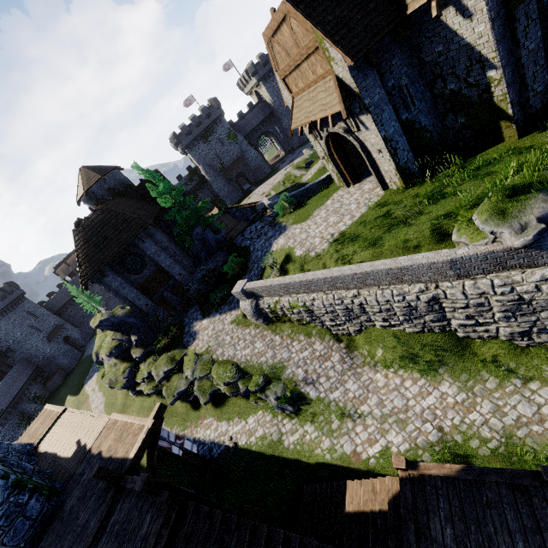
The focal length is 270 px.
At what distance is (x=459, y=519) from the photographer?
19.4ft

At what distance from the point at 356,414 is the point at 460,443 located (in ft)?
12.4

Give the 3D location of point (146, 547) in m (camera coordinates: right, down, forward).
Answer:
(-3.06, 6.58, 6.59)

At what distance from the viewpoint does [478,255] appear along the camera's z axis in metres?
8.49

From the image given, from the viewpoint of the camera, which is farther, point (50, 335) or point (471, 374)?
point (50, 335)

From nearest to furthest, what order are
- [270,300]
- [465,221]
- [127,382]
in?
[465,221]
[270,300]
[127,382]

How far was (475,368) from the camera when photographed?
10227mm

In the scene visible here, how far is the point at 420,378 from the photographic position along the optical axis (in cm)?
1120

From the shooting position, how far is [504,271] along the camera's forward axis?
337 inches

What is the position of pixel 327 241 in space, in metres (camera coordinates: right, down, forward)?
(2.85, -1.76, 14.62)

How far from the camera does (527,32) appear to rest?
8.96m

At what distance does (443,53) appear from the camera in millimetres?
10438

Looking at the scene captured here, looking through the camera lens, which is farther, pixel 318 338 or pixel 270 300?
pixel 270 300

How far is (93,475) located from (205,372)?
9571mm

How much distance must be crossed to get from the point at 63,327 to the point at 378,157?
204 ft

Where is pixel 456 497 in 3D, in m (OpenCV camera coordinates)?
(4.10, 5.02, 6.15)

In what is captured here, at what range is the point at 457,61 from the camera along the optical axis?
33.7 feet

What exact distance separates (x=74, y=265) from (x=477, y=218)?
67.6m

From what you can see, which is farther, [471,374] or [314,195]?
[314,195]

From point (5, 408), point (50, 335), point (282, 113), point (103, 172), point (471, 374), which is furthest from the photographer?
point (282, 113)

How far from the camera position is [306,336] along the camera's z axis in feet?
51.8

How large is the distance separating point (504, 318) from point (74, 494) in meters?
16.5

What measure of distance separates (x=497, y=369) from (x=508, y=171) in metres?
6.91
